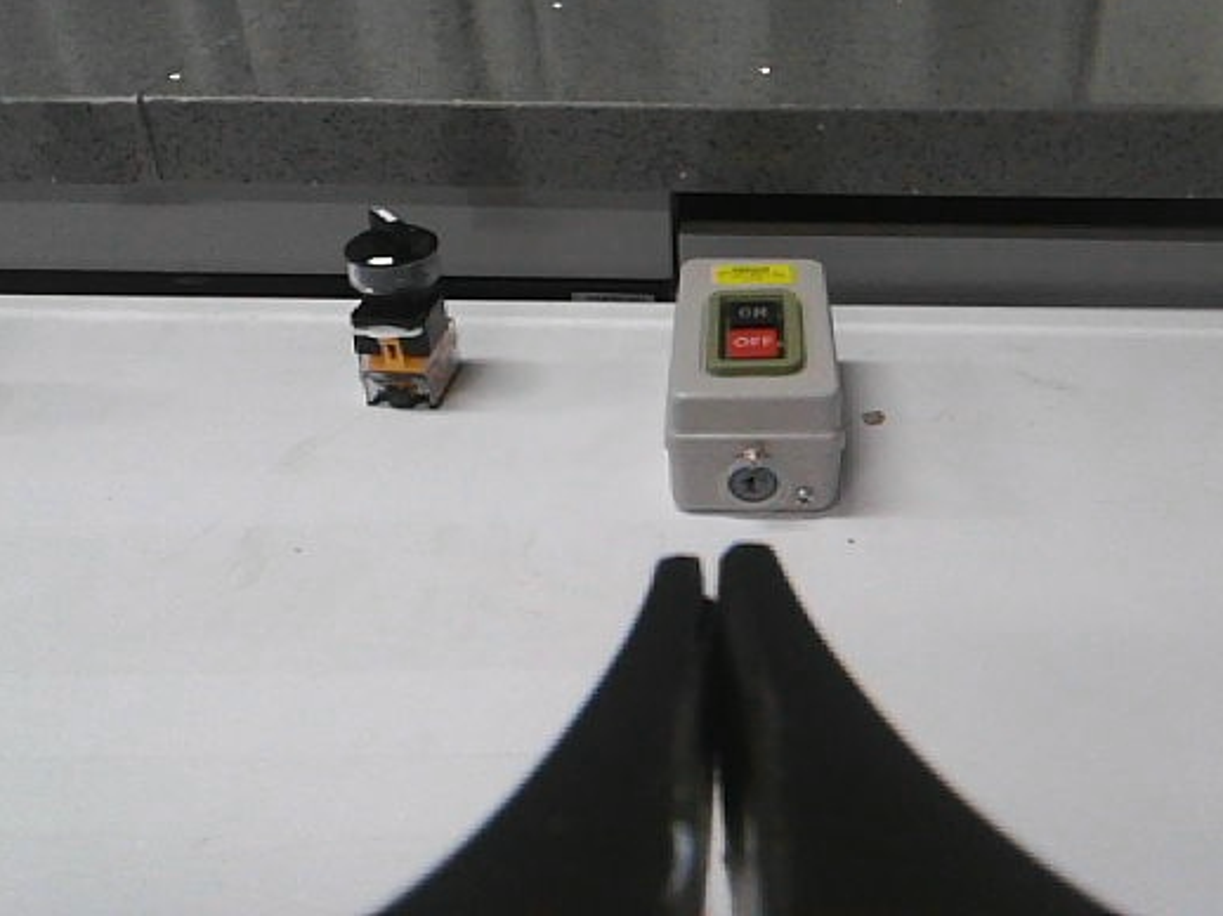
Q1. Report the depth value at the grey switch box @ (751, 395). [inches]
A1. 14.6 in.

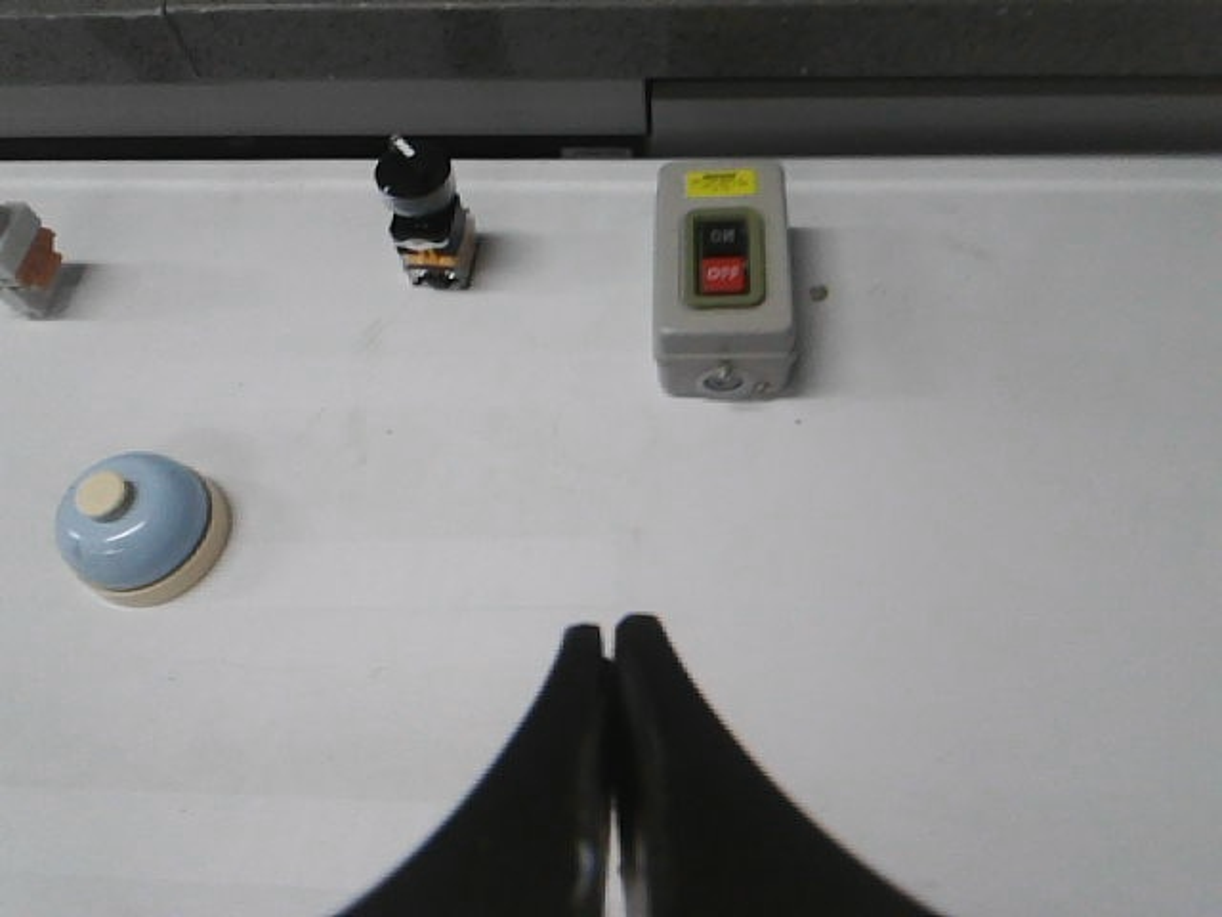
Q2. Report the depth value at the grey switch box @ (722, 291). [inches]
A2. 15.0 in.

